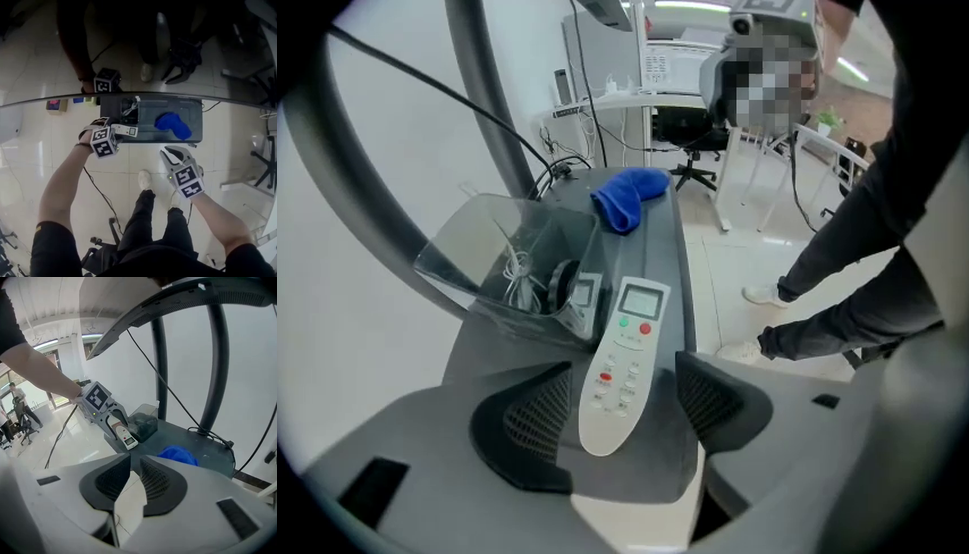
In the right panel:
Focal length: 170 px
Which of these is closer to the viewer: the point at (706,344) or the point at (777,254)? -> the point at (706,344)
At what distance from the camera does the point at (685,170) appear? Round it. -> approximately 53 inches
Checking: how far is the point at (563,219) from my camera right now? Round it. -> approximately 4 inches
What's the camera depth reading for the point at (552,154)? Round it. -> approximately 30 inches
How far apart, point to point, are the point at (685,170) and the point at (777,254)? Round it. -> approximately 41 inches
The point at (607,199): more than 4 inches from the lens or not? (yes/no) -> yes
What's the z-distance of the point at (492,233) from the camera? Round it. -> approximately 4 inches
